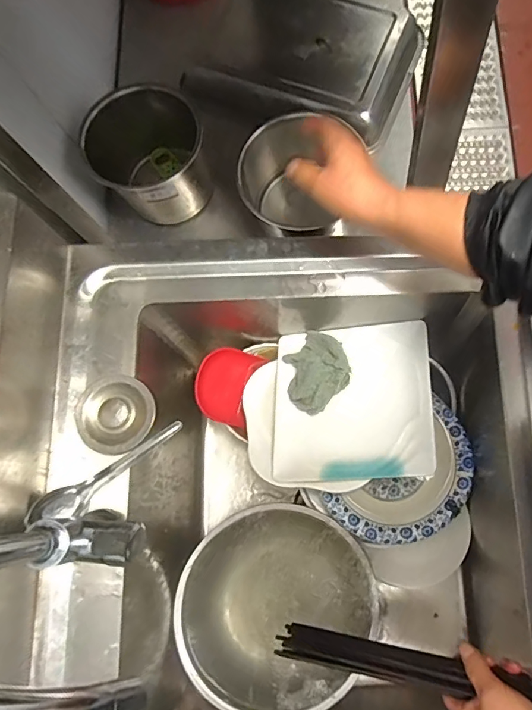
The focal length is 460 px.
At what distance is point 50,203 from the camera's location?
1.893ft

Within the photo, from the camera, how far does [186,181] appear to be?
0.71 meters

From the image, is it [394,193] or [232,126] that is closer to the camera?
[394,193]

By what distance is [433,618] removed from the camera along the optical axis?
23.84 inches

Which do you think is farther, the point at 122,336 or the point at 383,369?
the point at 383,369

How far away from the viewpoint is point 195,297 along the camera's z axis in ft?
1.82

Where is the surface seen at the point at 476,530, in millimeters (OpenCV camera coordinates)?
(297, 246, 571)

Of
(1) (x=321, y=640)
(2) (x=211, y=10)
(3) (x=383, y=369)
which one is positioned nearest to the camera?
(1) (x=321, y=640)

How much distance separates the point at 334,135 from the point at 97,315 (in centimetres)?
32.3

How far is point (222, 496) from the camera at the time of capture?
0.74 meters

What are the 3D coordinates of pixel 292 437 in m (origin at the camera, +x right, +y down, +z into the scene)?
(0.044, 0.115, 0.615)

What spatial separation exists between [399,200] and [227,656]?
0.58m

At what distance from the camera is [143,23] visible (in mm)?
817

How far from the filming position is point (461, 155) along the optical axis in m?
1.44

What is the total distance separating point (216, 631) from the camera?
58.9cm

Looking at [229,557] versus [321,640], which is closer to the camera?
[321,640]

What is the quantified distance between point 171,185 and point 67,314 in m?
0.23

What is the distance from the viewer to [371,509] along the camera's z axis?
584 millimetres

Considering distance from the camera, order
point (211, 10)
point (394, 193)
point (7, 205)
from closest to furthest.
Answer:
1. point (394, 193)
2. point (7, 205)
3. point (211, 10)

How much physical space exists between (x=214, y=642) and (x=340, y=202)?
0.56 meters

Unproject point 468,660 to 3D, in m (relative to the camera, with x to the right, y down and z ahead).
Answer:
(0.186, 0.281, 0.365)

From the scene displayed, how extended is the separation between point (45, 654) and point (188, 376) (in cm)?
38.0

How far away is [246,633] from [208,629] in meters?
0.05
